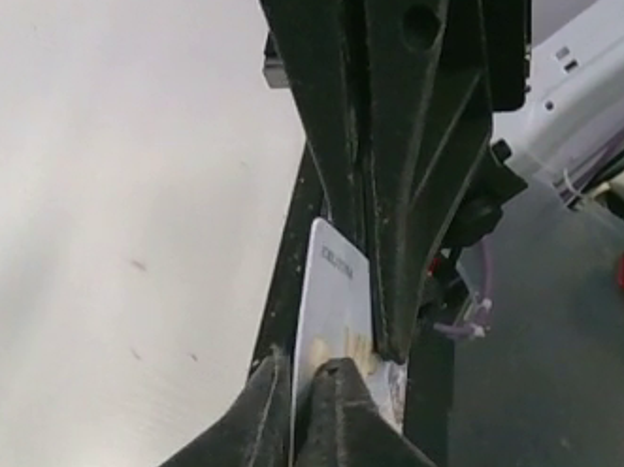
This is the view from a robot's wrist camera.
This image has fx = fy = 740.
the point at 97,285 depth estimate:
43.2 centimeters
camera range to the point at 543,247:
75.8 centimeters
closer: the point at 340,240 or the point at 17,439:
the point at 340,240
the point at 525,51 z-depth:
19.8 centimeters
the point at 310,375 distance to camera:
13.0 centimeters
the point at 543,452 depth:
56.4 centimeters
